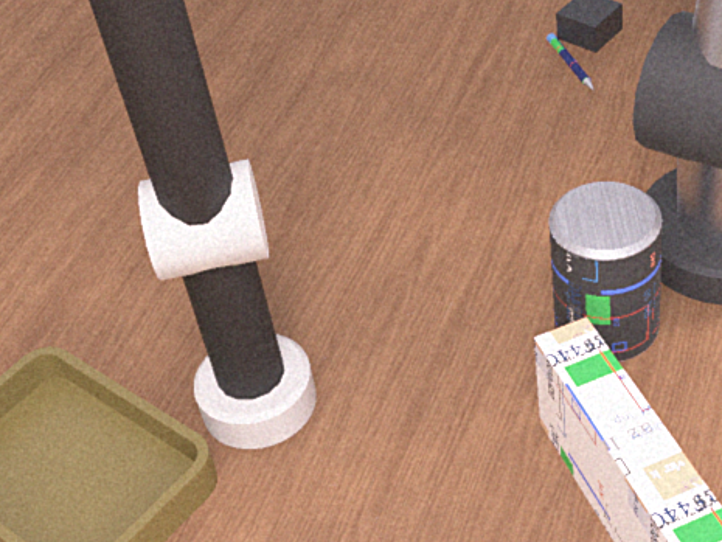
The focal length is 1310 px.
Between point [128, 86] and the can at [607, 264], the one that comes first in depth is point [128, 86].
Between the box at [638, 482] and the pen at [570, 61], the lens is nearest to the box.
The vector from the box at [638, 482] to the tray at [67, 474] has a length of 15 in.
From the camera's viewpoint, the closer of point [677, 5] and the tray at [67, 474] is the tray at [67, 474].
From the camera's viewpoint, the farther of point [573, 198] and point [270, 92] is point [270, 92].
